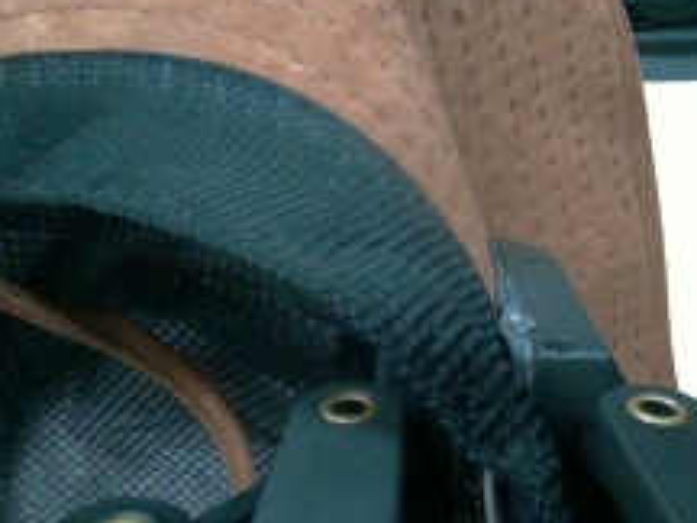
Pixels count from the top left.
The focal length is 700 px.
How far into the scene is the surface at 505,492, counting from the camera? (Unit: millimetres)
approx. 71 millimetres
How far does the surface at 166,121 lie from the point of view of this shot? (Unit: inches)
approx. 3.6 inches
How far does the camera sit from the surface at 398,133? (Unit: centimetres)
approx. 9.4 centimetres
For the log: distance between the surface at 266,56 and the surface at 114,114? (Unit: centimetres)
approx. 2.2 centimetres
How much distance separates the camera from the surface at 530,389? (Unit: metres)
approx. 0.076 metres
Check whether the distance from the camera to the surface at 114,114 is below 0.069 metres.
no
